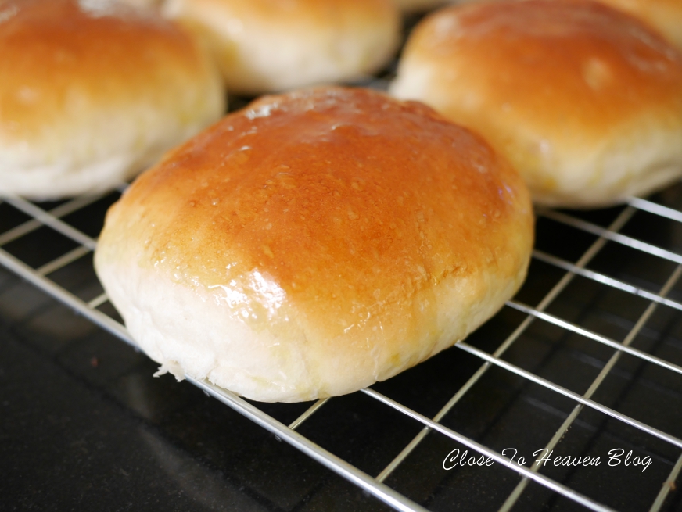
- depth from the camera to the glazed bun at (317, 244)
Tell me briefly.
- Maybe 20.6 centimetres.
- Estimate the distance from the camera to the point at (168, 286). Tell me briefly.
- Estimated at 20.9 centimetres.
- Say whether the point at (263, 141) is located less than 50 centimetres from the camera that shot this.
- Yes.
